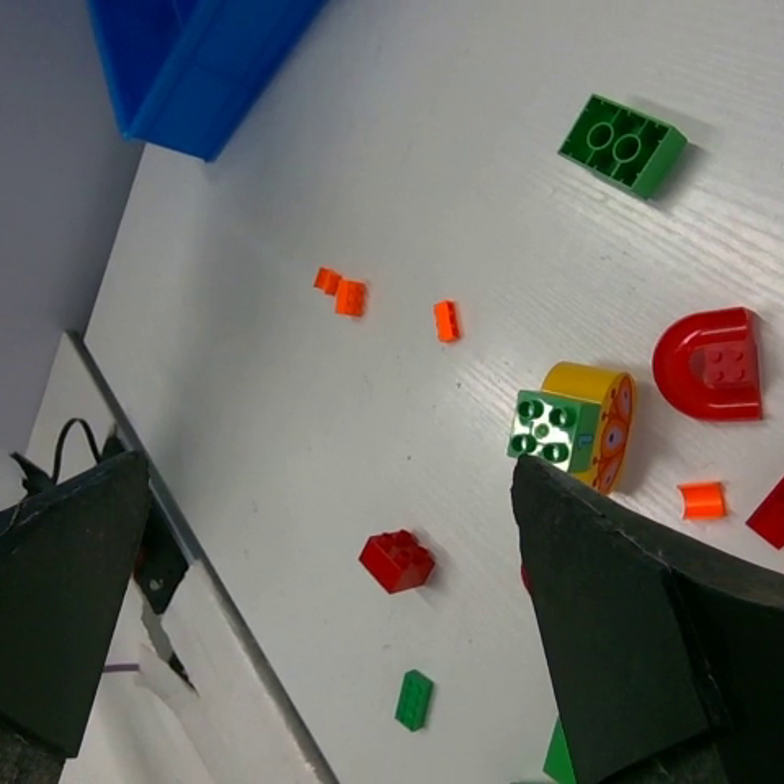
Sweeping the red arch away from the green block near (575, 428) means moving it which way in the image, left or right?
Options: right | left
right
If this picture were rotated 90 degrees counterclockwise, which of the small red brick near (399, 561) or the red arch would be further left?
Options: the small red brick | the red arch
the red arch
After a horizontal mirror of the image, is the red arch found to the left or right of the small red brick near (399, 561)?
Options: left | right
left
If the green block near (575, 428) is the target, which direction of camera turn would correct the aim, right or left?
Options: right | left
right
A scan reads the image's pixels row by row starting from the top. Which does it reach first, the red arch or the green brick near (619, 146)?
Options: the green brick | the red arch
the green brick
